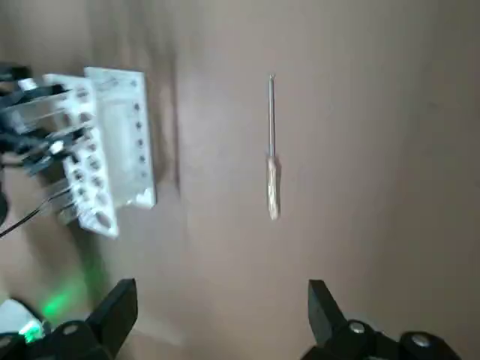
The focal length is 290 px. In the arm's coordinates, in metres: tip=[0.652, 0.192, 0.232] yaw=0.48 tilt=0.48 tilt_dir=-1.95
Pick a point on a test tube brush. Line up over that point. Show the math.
Test tube brush: pixel (271, 154)
Going straight down, the gripper lands at: (306, 149)
Offset right in the image ≈ -0.044 m
Offset up in the image ≈ -0.012 m
Image right, in the arm's axes = (cos(yaw), sin(yaw)) = (cos(0.48), sin(0.48)) = (0.887, 0.462)
Image up, in the arm's axes = (-sin(yaw), cos(yaw)) = (-0.462, 0.887)
Move = offset right × image right + offset up × image up = -0.044 × (0.887, 0.462) + (-0.012) × (-0.462, 0.887) = (-0.033, -0.031) m
Goal = tip + move = (0.652, 0.192) + (-0.033, -0.031) = (0.619, 0.161) m
Length of the move = √((-0.033)² + (-0.031)²) = 0.045 m
Lined up to begin with (within 0.02 m)? 0.045 ≥ 0.02, so no
